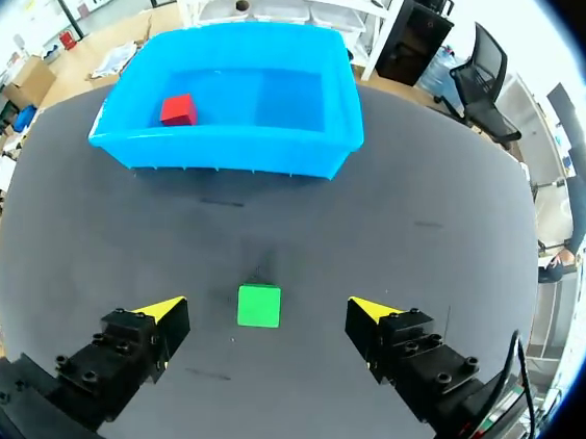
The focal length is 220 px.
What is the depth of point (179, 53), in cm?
19.1
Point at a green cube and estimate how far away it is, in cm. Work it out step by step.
Position in the image: (259, 305)
Opposite edges: (237, 304), (280, 307)
Size in pixels = sqrt((280 - 237)**2 + (307 - 304)**2) = 43 px
Actual size ~ 3.0 cm
Depth = focal length * actual size / size in pixels = 220 * 3.0 / 43 = 15.3 cm
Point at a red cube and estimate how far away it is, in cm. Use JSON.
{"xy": [177, 108], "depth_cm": 17.7}
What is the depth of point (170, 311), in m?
0.079
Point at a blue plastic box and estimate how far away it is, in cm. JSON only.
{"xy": [222, 151], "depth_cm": 16.0}
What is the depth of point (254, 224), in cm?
18.6
